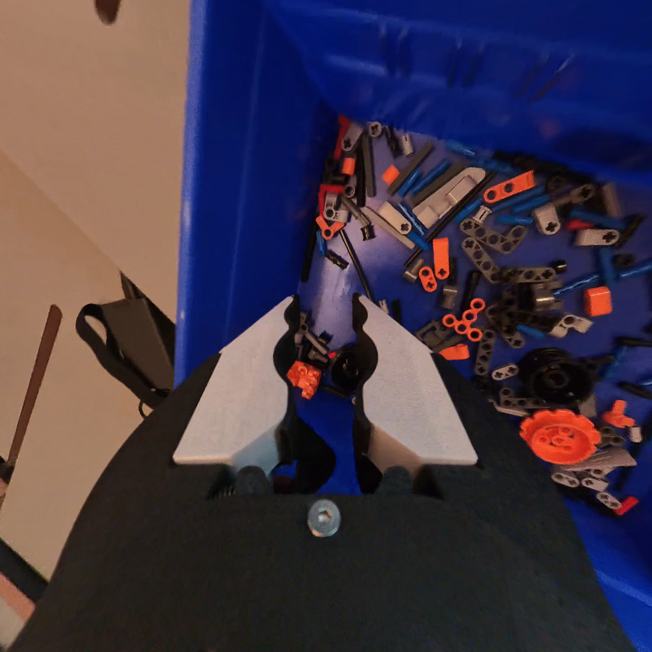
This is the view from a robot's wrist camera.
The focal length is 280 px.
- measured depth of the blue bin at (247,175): 4.5 inches
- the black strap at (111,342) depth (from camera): 12.0 inches
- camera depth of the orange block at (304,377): 8.3 inches
